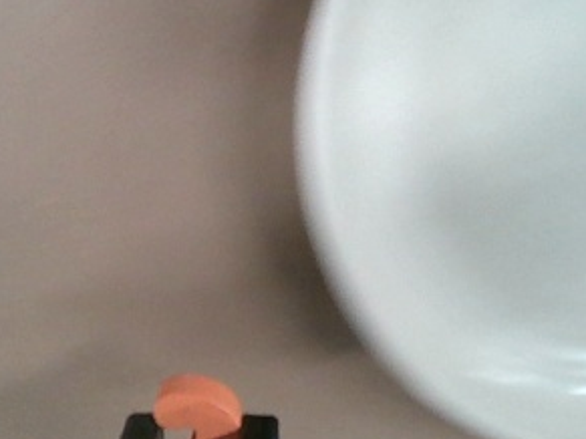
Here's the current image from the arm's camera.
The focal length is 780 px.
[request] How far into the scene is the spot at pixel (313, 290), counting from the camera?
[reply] ~0.217 m
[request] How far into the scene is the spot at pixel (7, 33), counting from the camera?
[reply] ~0.184 m
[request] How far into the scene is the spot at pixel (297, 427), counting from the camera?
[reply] ~0.231 m
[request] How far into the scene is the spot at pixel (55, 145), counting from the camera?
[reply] ~0.195 m
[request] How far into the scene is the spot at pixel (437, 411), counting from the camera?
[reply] ~0.235 m
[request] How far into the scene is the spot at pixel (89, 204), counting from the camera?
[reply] ~0.201 m
